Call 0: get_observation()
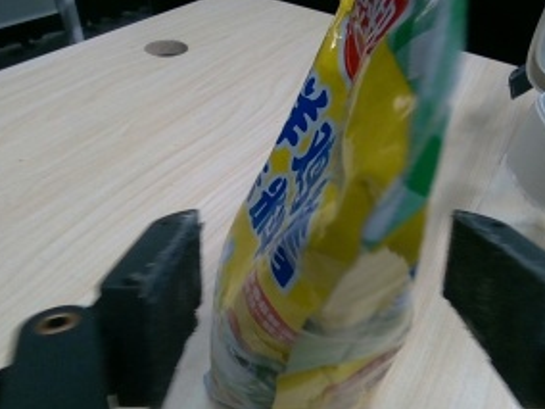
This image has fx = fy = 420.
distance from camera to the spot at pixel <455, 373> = 0.21 m
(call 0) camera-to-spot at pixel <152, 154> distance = 0.34 m
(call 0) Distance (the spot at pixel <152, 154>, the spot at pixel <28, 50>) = 2.05 m
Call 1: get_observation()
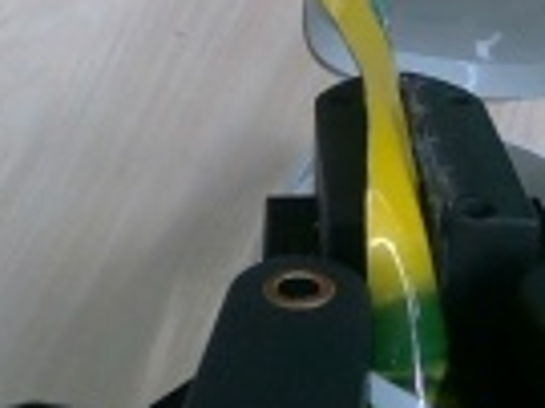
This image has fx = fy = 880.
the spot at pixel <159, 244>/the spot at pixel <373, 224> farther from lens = the spot at pixel <159, 244>
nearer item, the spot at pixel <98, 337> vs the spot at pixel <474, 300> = the spot at pixel <474, 300>
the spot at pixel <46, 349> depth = 0.28 m
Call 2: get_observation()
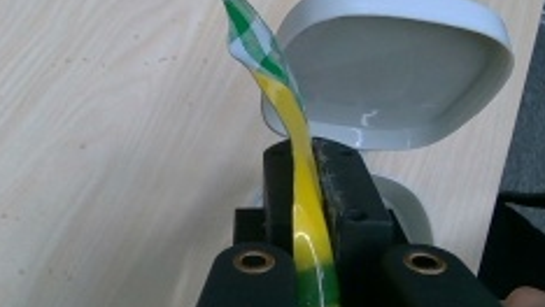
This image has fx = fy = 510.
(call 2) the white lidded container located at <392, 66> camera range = 0.17 m
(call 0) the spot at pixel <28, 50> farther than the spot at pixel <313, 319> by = 1.87 m
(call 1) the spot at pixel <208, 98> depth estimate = 0.31 m
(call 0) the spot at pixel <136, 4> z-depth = 2.40 m
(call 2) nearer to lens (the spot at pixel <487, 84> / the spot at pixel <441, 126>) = the spot at pixel <487, 84>
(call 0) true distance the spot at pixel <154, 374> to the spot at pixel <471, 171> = 0.34 m
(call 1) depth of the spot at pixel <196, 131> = 0.30 m
